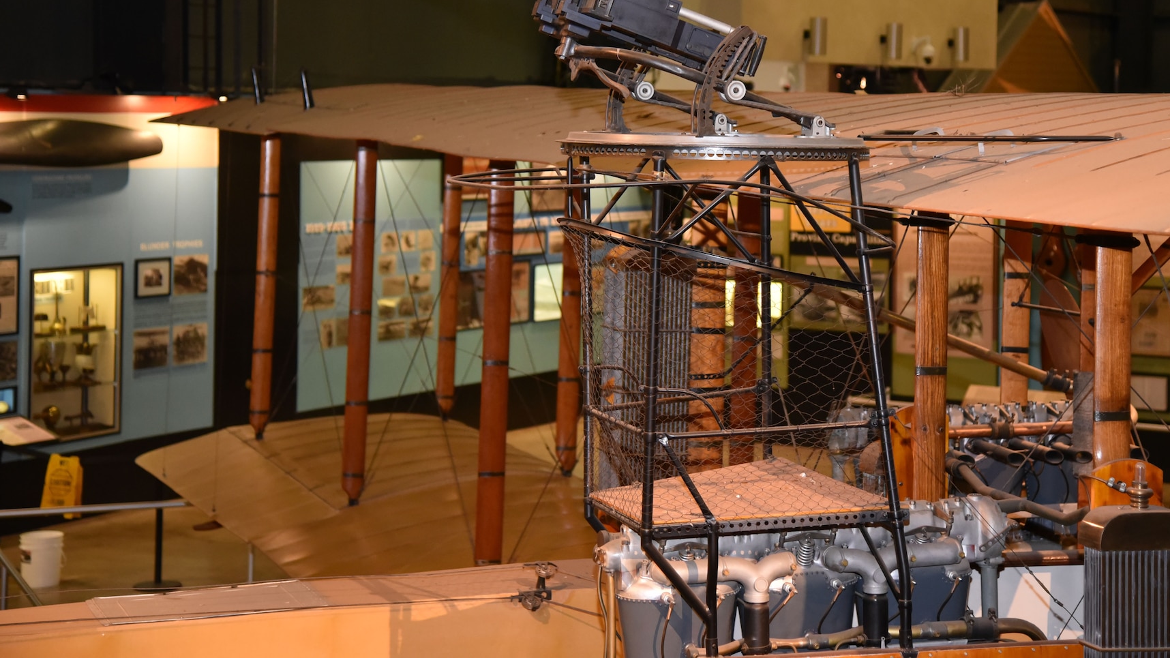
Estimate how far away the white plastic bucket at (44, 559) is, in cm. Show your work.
Edge pixels: (41, 530), (41, 588)
Physical size ≈ 34.1 cm
Size in the image = 588 − 530 = 58 px
Focal length ≈ 1260 px
Distance from the camera = focal length × physical size ÷ size in the image = 1260 × 34.1 ÷ 58 = 740.8 cm
